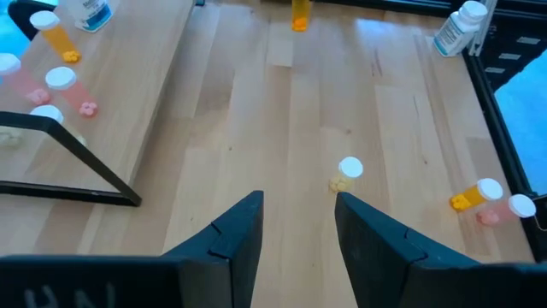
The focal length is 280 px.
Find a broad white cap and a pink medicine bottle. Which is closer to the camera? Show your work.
Broad white cap: at (44, 20), depth ≈ 32.5 cm
Pink medicine bottle: at (61, 79), depth ≈ 28.8 cm
Comparison: 28.8 < 32.5
Answer: pink medicine bottle
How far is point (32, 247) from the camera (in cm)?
30.8
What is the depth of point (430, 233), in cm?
36.2
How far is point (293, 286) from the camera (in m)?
0.317
